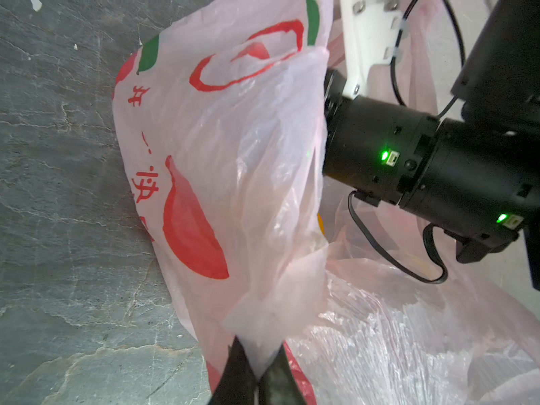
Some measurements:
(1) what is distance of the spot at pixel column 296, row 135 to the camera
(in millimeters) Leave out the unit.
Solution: 63
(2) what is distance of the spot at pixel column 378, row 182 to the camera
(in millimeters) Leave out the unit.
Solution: 141
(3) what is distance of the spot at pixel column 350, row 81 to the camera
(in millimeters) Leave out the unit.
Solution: 139
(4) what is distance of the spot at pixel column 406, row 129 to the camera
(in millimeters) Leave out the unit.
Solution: 131
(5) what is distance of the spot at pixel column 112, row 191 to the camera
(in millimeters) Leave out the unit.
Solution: 171
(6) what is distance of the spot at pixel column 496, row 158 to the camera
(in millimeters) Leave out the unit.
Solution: 118
